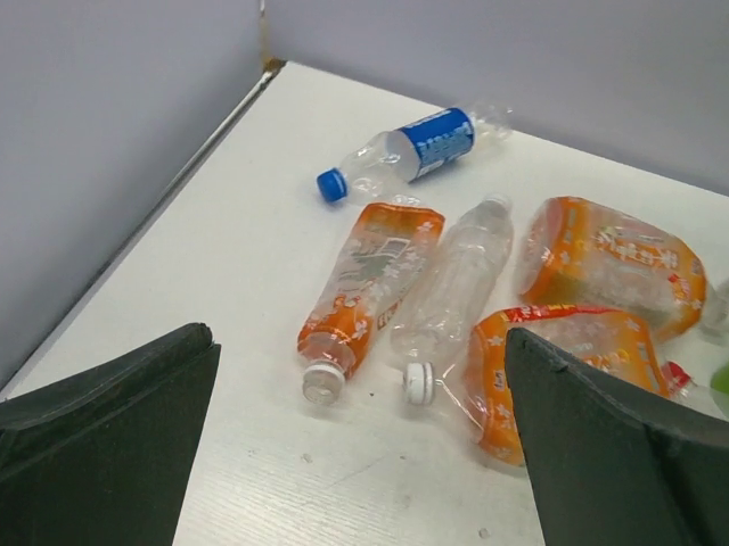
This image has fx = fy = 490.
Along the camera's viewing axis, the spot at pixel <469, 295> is 41.2 centimetres out.
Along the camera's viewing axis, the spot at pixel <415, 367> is 36.2 centimetres out.
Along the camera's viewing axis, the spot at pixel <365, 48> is 60.8 centimetres out.
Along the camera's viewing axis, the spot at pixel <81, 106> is 40.2 centimetres out.
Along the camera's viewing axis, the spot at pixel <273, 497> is 34.6 centimetres out.
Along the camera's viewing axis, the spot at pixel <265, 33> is 64.1 centimetres out.
